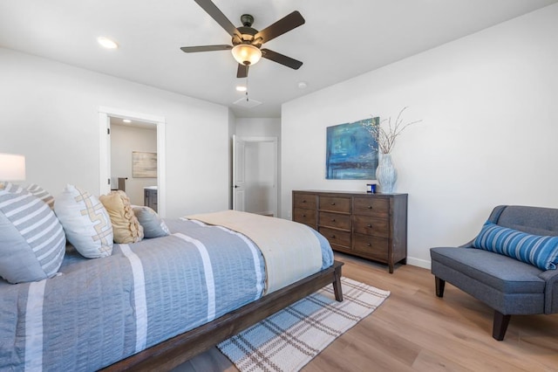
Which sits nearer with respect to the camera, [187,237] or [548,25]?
[187,237]

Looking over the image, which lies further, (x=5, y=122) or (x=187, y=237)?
(x=5, y=122)

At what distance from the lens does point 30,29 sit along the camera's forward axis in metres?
2.22

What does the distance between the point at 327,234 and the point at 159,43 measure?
10.2 feet

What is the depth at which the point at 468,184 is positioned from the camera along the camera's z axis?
2.36m

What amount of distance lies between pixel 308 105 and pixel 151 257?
360 centimetres

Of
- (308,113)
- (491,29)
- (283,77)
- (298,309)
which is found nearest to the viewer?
(298,309)

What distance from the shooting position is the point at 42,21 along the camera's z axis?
6.93ft

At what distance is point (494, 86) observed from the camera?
2.20 meters

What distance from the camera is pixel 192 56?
2725 millimetres

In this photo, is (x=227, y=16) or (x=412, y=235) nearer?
(x=227, y=16)

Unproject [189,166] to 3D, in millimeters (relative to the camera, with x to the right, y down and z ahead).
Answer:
(-1652, -363, 4098)

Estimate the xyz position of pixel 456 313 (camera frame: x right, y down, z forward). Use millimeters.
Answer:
(1417, 1013, 1771)

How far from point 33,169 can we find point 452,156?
16.2 ft

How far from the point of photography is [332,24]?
2.16 m

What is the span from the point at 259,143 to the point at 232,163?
1.47m

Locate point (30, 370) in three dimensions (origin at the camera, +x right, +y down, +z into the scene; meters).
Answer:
(-0.81, 0.60, 0.72)

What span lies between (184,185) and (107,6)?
2620 mm

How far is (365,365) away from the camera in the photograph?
1.27 meters

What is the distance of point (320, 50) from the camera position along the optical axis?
260cm

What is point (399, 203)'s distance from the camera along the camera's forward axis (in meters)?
2.61

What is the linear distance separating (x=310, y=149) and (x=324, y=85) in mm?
1067

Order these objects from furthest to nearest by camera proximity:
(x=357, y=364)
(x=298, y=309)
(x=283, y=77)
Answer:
(x=283, y=77), (x=298, y=309), (x=357, y=364)
